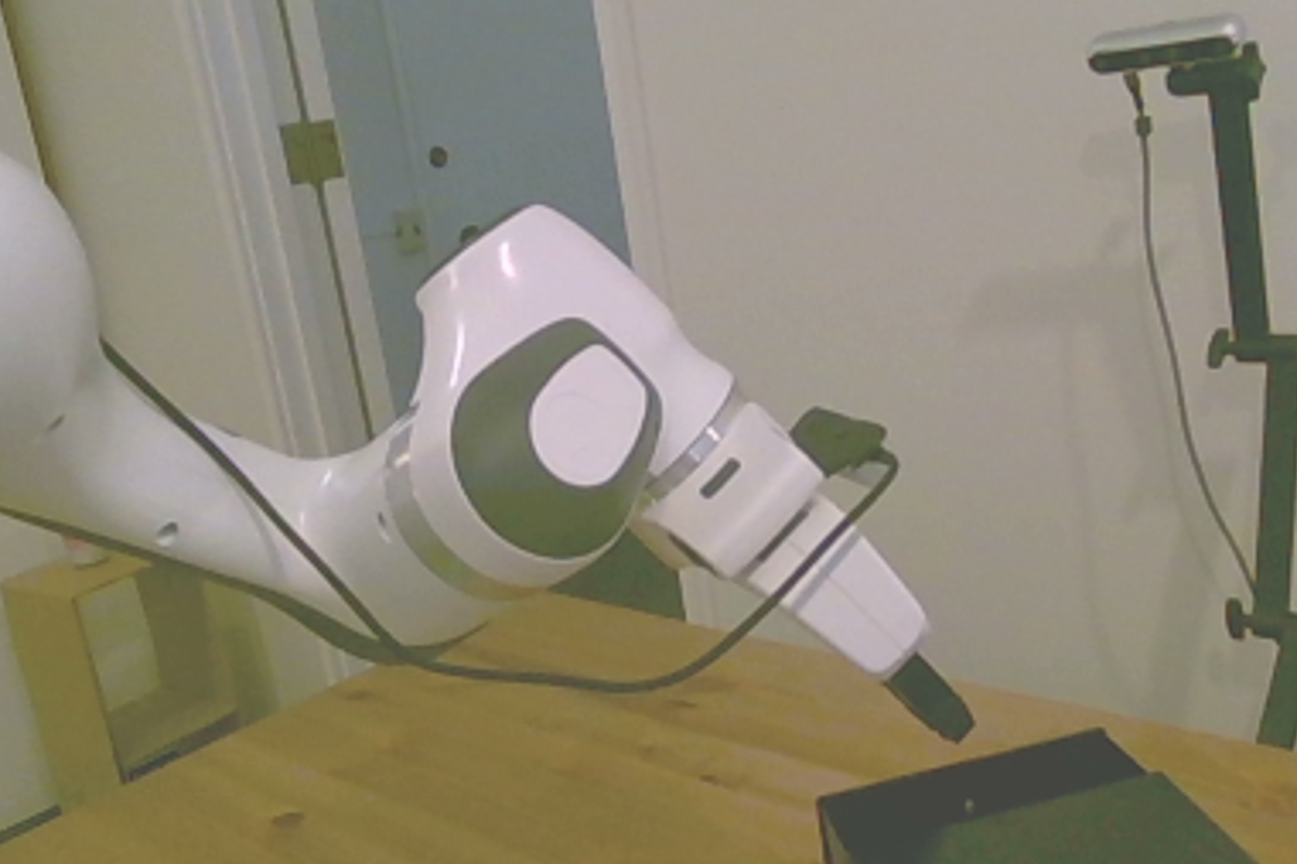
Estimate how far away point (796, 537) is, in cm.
57.5
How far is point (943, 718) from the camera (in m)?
0.679
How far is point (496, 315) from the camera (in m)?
0.557
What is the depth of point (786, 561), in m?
0.571
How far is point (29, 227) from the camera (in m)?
0.415
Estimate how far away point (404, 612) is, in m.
0.566
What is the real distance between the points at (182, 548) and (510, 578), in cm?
13.3
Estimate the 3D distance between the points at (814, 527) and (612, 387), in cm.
10.6
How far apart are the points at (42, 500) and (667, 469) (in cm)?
25.0
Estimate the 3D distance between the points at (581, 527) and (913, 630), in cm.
15.5
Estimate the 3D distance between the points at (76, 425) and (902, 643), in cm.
33.5
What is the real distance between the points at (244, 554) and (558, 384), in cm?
15.3
